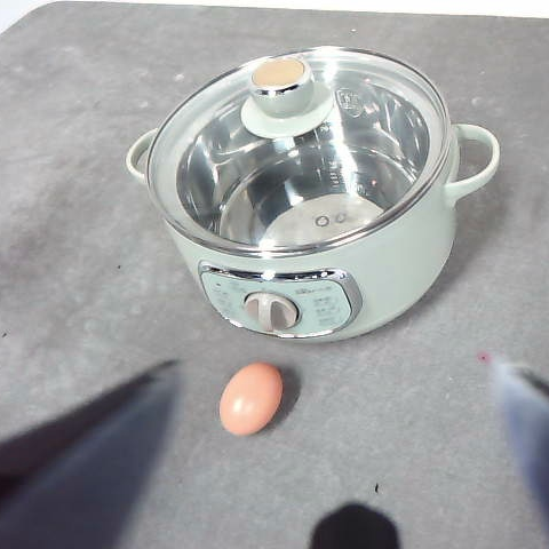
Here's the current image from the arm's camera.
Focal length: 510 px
Could a parallel gripper set to 1 inch close around the egg?
No.
What does the pot measure across? No need to be exact.
9 inches.
